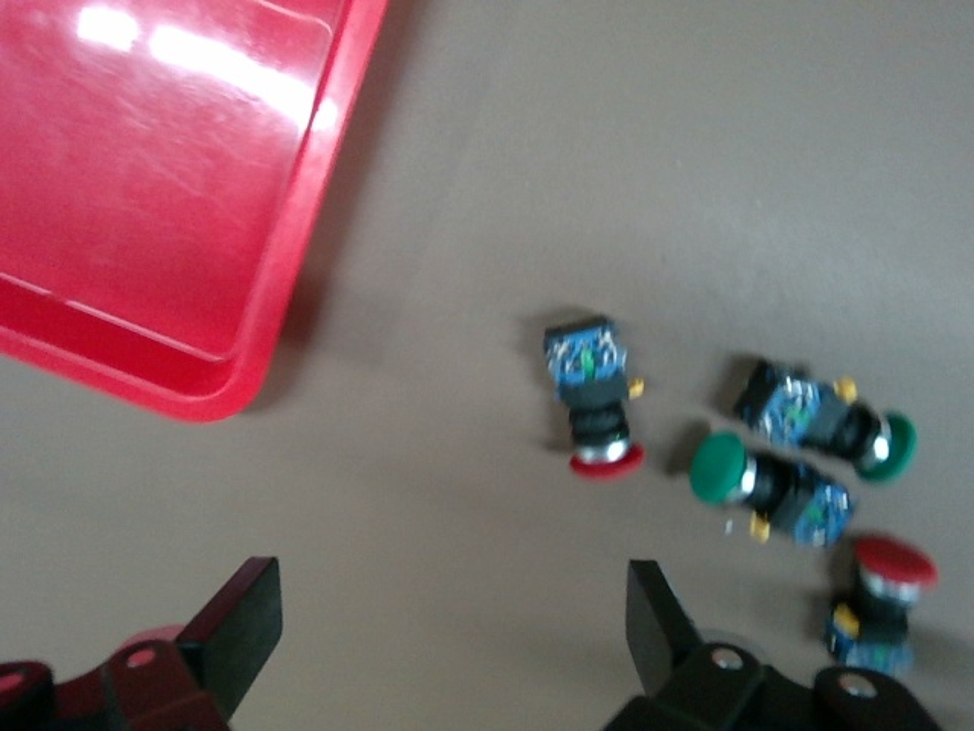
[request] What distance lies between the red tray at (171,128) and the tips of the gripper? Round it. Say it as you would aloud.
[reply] twenty-five centimetres
